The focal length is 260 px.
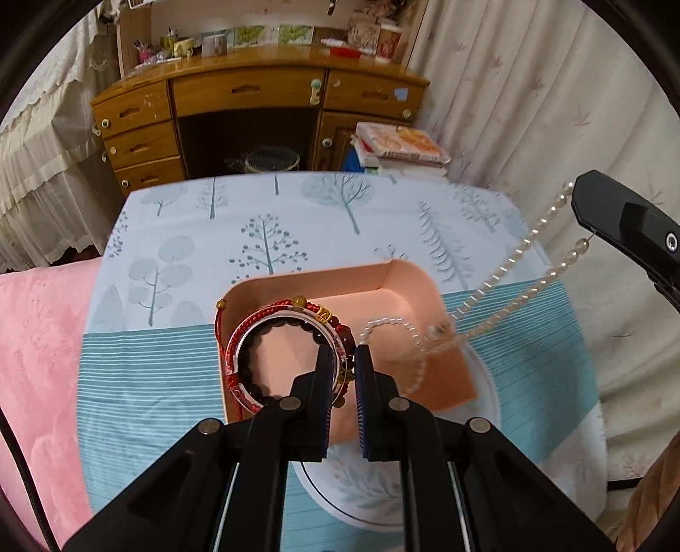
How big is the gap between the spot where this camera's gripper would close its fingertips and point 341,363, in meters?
0.008

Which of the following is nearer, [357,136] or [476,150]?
[476,150]

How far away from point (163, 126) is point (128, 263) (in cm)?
73.9

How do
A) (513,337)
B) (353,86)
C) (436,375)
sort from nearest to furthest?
(436,375) → (513,337) → (353,86)

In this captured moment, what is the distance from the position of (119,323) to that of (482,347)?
37.7cm

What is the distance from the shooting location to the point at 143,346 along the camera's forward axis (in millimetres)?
188

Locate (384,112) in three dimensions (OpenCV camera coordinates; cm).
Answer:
(15.8, -60.5, 74.1)

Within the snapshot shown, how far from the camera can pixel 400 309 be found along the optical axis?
0.813 feet

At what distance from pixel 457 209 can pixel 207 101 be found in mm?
795

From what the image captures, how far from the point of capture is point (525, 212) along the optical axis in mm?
479

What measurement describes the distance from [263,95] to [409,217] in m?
0.68

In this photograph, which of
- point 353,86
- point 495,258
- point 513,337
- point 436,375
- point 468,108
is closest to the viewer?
point 436,375

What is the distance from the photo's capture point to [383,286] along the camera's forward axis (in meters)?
0.25

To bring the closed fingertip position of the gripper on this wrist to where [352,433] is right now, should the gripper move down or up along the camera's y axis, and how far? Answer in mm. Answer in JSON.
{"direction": "down", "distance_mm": 78}

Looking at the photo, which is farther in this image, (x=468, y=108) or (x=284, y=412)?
(x=468, y=108)

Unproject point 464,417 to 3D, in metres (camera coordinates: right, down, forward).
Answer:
(0.118, 0.121, 0.203)

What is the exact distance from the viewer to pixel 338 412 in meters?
0.19

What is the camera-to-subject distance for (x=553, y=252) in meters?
0.37

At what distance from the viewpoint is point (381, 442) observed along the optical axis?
0.07 meters

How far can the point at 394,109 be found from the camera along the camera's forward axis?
735 millimetres

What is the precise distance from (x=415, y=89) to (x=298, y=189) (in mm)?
713

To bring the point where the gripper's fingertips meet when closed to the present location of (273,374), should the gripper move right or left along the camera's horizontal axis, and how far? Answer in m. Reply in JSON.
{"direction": "left", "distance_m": 0.052}

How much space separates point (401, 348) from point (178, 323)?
206 mm

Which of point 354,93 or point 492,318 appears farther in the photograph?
point 354,93

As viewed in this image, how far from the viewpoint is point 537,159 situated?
0.39 metres

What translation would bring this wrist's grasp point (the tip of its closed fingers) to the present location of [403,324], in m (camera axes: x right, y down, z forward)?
(0.061, 0.000, 0.108)

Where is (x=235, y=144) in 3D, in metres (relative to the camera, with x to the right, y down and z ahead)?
(-0.472, -0.660, 1.004)
